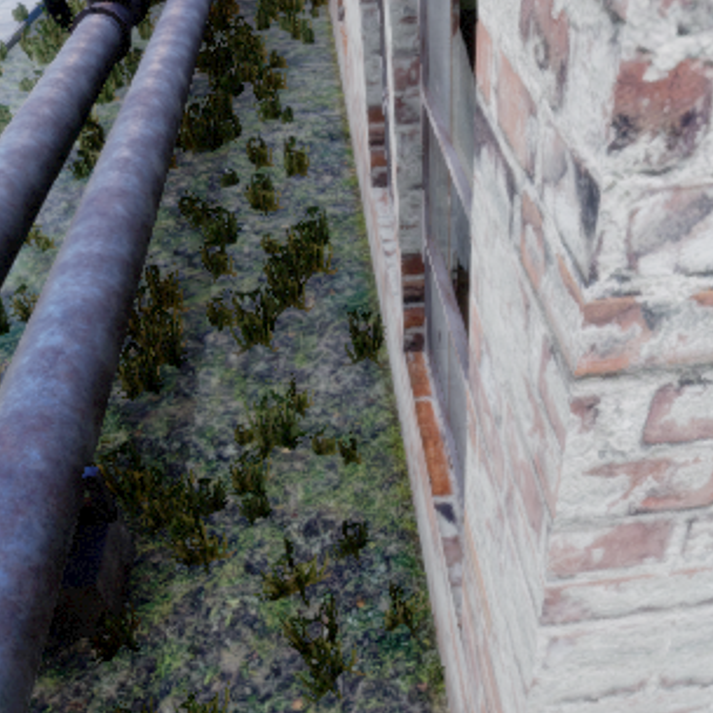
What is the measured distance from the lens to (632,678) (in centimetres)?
177

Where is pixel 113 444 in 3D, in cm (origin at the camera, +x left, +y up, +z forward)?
(174, -61, 553)

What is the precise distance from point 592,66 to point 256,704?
12.9 feet

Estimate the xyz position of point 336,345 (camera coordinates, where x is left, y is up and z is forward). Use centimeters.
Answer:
(15, 11, 616)

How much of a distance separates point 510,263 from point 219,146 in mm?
8272

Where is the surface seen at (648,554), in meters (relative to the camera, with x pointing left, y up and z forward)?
(-0.55, -0.37, 1.44)

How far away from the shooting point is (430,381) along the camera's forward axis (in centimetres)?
417

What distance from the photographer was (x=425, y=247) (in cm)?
383

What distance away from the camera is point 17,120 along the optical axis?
6.88m

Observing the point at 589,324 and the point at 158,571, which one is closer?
the point at 589,324

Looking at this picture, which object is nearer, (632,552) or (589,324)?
(589,324)

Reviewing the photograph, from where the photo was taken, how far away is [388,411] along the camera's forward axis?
5.57m

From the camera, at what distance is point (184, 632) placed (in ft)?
14.5

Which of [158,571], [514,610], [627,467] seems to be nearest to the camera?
[627,467]

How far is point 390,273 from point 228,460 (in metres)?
1.73

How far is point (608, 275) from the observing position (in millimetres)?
992

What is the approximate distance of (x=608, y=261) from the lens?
0.98 meters

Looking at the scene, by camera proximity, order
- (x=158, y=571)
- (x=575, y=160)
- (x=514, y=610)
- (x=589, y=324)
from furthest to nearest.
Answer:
(x=158, y=571) → (x=514, y=610) → (x=589, y=324) → (x=575, y=160)

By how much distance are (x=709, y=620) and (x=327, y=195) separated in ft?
22.6

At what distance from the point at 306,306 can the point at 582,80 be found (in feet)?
18.7

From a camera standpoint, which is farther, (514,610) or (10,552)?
(10,552)

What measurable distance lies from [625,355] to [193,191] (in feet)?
25.4

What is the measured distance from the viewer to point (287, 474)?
520 cm
